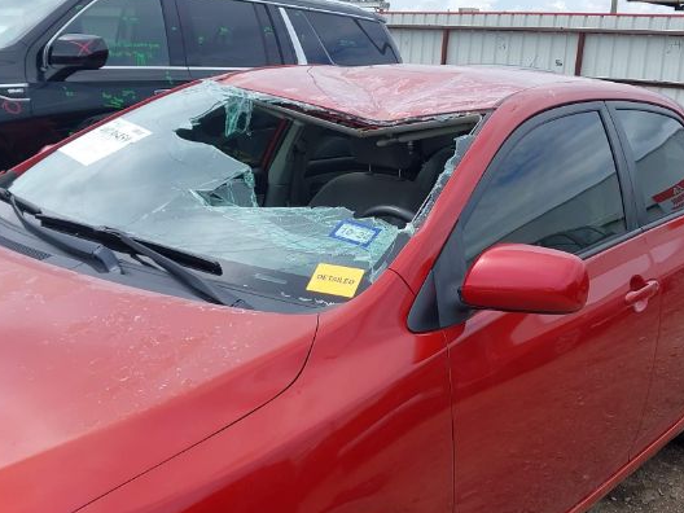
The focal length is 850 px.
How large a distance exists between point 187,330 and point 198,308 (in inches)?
3.9

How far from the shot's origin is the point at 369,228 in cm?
225

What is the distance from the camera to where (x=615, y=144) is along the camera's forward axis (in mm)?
2888

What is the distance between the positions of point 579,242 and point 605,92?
2.22 feet

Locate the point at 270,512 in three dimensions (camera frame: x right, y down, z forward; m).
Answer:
(-0.13, 0.46, 1.57)

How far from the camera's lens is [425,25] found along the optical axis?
74.0 feet

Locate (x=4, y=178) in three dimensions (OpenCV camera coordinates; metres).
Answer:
(-1.16, -0.27, 2.92)

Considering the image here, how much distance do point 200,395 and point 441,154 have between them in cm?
117

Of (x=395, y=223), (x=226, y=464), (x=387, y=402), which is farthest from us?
(x=395, y=223)

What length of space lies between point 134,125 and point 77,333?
1.22 m

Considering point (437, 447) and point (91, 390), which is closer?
point (91, 390)

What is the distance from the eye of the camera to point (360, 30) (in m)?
6.52

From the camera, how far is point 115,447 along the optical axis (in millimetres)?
1505

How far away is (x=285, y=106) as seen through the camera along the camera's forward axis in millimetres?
2769

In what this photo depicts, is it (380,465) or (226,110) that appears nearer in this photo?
(380,465)

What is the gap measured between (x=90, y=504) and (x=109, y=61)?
4.25 m

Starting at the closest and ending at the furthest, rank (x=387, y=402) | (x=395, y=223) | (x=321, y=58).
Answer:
(x=387, y=402)
(x=395, y=223)
(x=321, y=58)

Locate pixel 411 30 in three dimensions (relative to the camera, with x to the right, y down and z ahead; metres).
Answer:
(1.88, -6.14, 22.98)

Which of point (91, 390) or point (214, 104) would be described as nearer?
point (91, 390)

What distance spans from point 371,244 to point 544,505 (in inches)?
37.2

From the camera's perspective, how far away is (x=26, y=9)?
5071 millimetres

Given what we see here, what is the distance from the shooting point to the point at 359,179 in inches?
107

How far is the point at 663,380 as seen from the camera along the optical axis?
298cm
